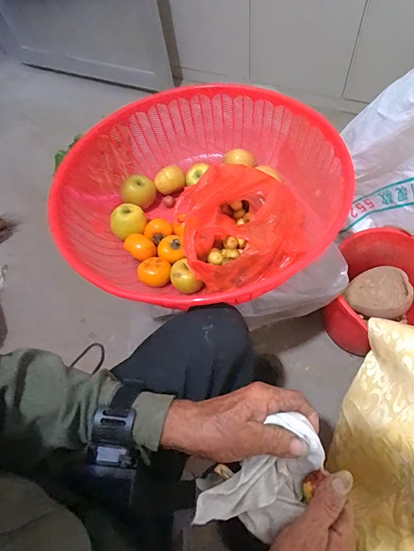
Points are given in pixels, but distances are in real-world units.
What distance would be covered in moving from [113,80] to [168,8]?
0.565 m

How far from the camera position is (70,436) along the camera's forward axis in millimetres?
339

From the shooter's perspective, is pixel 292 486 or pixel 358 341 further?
pixel 358 341

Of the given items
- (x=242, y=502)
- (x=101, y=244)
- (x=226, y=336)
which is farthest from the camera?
(x=101, y=244)

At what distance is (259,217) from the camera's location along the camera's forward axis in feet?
1.873

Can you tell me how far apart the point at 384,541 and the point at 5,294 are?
4.354ft

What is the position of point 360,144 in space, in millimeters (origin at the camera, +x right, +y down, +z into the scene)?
(329, -282, 694)

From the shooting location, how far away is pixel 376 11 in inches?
43.93

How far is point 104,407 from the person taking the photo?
1.131 ft

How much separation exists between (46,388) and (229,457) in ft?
0.600

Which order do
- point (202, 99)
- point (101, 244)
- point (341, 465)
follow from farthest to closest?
point (202, 99) > point (101, 244) > point (341, 465)

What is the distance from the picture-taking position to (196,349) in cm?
48.5

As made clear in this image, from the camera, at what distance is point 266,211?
22.55 inches

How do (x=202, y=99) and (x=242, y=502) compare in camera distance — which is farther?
(x=202, y=99)

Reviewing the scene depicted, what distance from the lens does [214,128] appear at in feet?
2.815

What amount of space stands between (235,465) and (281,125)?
0.675 m

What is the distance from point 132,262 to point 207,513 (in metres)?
0.532

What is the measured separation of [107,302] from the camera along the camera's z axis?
139.7 cm

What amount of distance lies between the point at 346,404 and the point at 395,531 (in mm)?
214

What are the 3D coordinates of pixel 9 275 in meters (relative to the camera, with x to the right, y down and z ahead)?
(-0.698, -0.004, 1.302)

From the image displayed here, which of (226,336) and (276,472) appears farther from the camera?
(226,336)

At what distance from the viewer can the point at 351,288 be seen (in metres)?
0.900

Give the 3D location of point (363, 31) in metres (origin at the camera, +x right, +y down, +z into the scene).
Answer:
(0.574, -0.898, 1.168)
